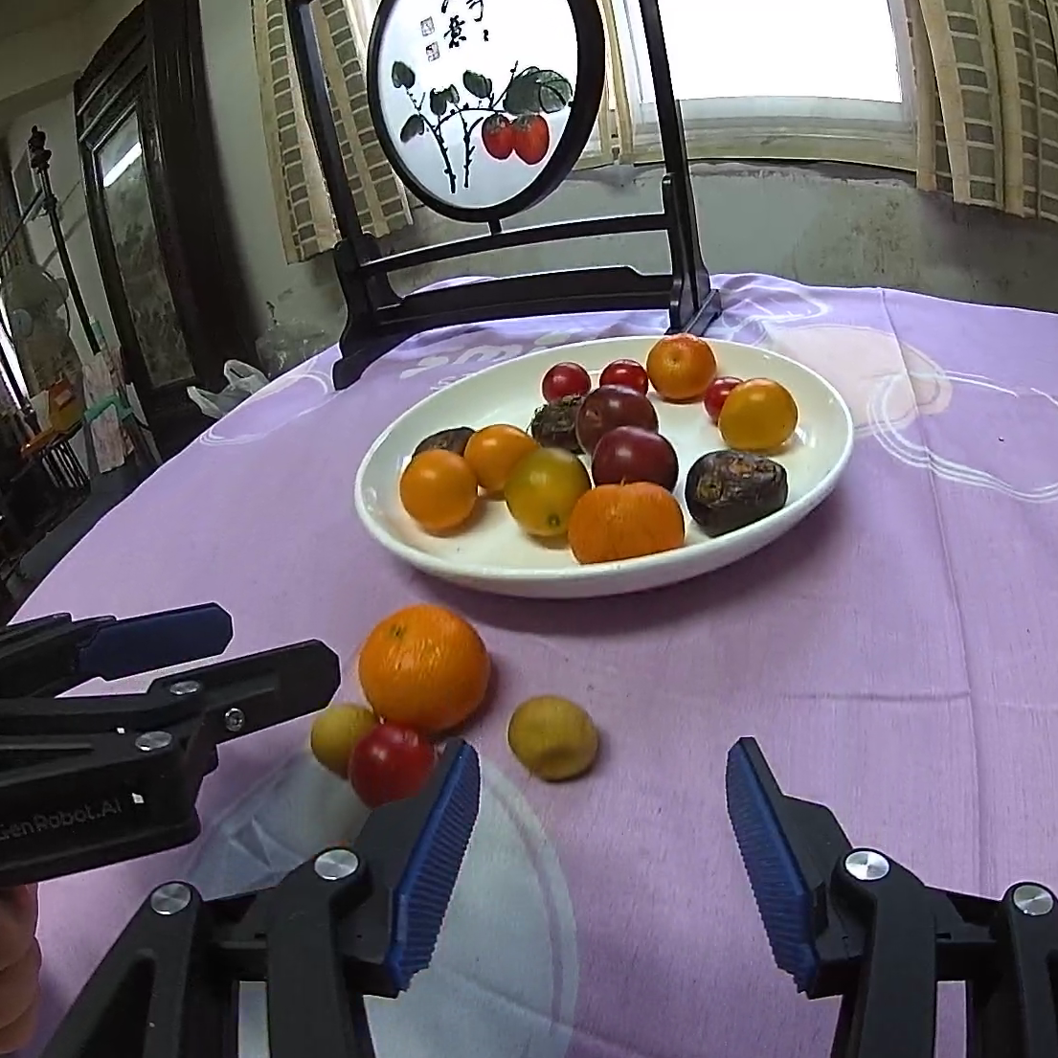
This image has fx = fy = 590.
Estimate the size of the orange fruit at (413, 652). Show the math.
True span ~ 4.4 cm
Edges: (391, 614), (456, 724)
Span in the image = sqrt((456 - 391)**2 + (724 - 614)**2) = 128 px
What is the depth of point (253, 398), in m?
0.523
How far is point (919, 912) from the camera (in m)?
0.064
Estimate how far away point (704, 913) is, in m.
0.144
